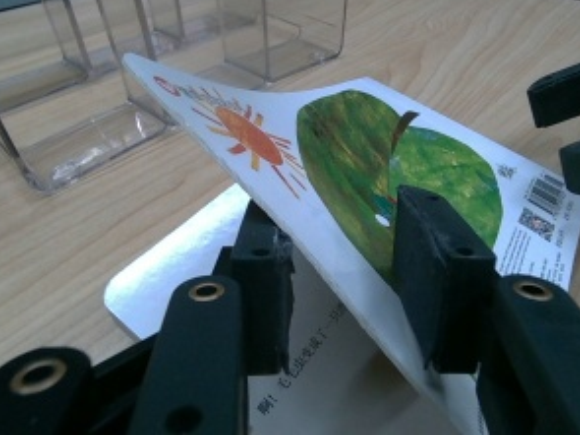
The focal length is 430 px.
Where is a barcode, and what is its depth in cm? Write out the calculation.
Location: (545, 195)
Opposite edges: (533, 186), (561, 200)
Size in pixels = sqrt((561 - 533)**2 + (200 - 186)**2) = 31 px
Actual size ~ 1.5 cm
Depth = focal length * actual size / size in pixels = 430 * 1.5 / 31 = 20.8 cm
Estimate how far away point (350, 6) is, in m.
0.42
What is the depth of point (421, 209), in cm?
9.0
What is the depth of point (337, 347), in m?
0.16
